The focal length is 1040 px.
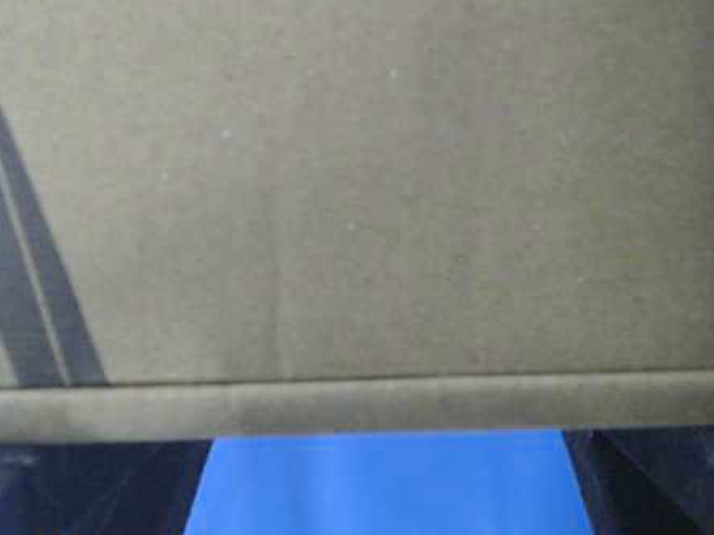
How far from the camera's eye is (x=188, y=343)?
0.089 m

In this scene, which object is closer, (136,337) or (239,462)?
(136,337)

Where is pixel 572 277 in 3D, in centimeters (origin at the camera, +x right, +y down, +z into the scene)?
(1.8, 0.1, 8.6)

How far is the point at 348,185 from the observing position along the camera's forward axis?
0.083m

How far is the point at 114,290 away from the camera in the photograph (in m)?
0.087

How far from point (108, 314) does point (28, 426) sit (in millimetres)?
13

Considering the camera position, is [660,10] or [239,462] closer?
[660,10]

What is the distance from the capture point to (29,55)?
0.259 feet

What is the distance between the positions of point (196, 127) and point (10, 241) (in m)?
0.019

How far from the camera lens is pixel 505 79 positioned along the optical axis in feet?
0.260

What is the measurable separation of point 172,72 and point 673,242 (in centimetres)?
4.2

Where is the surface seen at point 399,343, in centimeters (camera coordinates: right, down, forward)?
(0.4, 0.7, 8.9)

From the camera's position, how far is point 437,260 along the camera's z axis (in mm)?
86

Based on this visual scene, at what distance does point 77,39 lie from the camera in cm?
7.8

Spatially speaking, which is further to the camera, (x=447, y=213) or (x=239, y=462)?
(x=239, y=462)

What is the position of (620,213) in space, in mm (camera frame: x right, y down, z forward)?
(21, -4, 84)

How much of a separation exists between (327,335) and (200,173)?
0.017 meters

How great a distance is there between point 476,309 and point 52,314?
36 mm

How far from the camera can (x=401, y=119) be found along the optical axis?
0.081 metres

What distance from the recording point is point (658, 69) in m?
0.079

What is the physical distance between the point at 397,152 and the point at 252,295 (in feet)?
0.057
